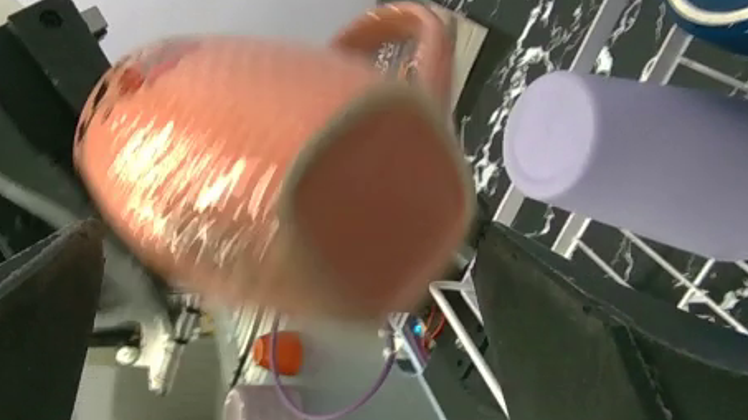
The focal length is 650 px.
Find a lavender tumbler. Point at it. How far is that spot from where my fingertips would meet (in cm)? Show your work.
Where the fingertips would meet: at (284, 232), depth: about 14.9 cm
Lavender tumbler: at (705, 172), depth: about 28.6 cm
Forward = object depth - fingertip depth = 28.6 - 14.9 = 13.7 cm
Right of the fingertips: about 18.6 cm
Down from the fingertips: about -0.8 cm
Total distance = sqrt(forward^2 + right^2 + down^2) = sqrt(13.7^2 + 18.6^2 + (-0.8)^2) = 23.1 cm
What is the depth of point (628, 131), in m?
0.274
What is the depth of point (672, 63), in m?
0.440
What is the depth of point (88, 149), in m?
0.175
